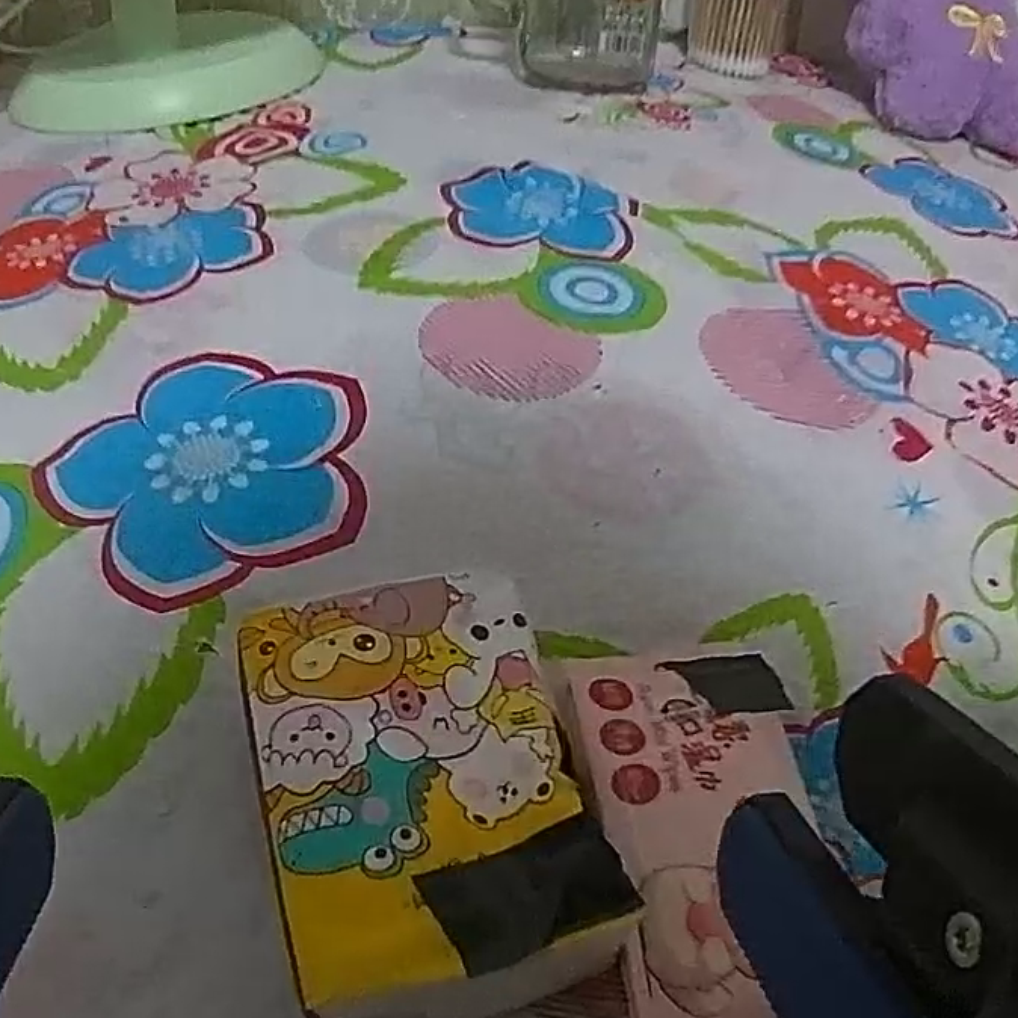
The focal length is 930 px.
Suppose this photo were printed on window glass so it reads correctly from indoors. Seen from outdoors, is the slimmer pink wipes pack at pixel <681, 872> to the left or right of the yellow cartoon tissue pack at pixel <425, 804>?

left

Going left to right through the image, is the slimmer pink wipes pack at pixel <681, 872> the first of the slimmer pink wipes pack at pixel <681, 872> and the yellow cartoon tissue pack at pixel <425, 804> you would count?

no

